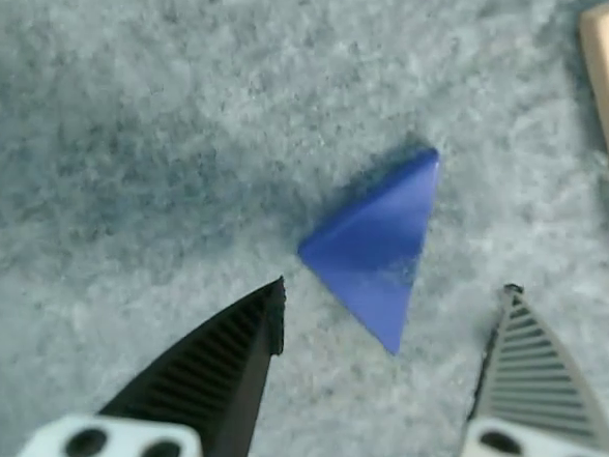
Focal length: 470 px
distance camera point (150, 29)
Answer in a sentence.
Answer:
Point (150, 29) sits 11.3 centimeters from the camera.
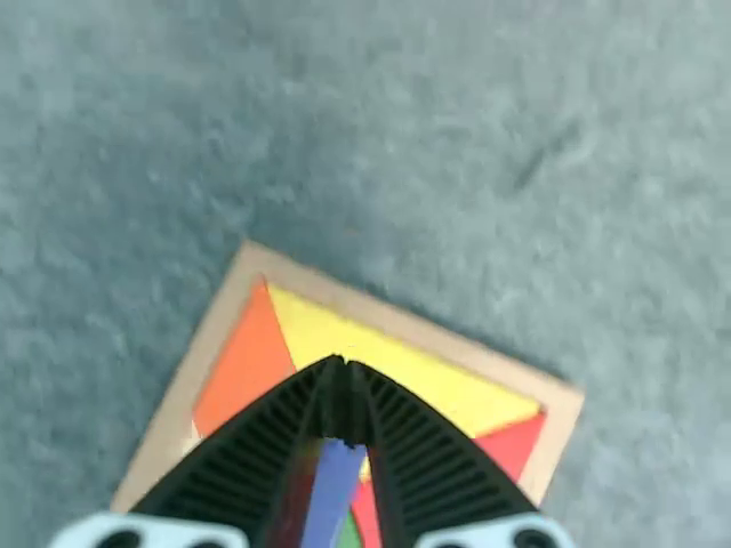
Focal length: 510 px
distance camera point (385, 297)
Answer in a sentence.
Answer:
Point (385, 297) sits 17.4 centimeters from the camera.
